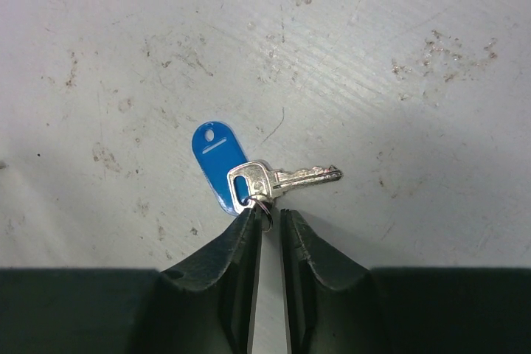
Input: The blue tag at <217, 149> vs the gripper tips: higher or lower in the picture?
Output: Higher
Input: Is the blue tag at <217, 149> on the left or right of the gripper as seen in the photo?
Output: Left
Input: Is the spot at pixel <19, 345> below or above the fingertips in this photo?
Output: Below
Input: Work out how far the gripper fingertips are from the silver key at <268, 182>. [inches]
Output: 0.6 inches
